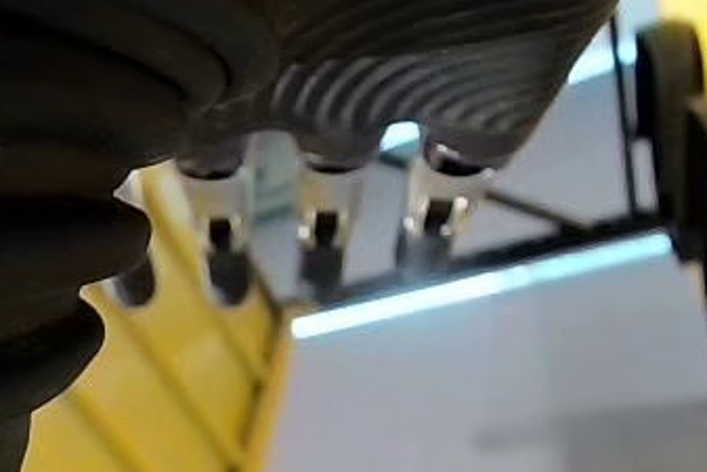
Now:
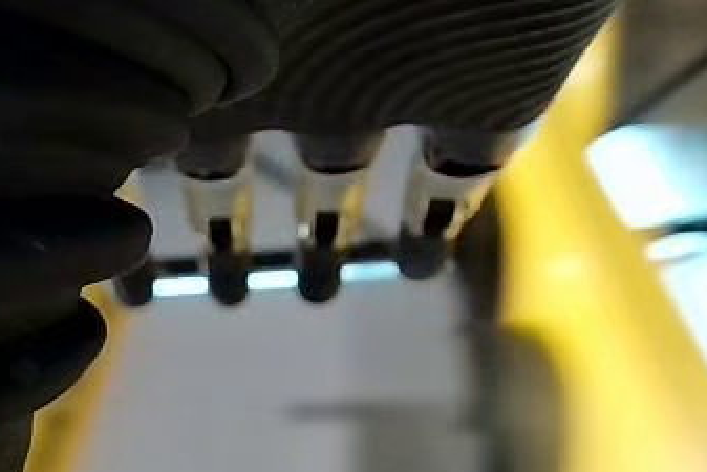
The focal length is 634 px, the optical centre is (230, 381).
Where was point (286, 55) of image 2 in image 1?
on the gripper
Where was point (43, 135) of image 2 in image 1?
on the gripper
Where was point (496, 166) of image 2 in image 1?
on the gripper
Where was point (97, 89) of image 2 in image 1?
on the gripper
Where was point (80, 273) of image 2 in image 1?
on the gripper
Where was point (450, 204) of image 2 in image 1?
on the gripper
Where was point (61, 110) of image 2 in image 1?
on the gripper
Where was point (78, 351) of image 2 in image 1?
on the gripper
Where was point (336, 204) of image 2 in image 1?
on the gripper
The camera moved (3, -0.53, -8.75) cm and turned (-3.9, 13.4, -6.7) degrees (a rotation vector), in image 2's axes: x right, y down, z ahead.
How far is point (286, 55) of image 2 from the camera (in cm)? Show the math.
Match in image 1: it moves with the camera, so can't triangulate
Depth ~ 8.5 cm
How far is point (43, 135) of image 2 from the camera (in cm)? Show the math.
Match in image 1: it moves with the camera, so can't triangulate
Depth ~ 5.5 cm
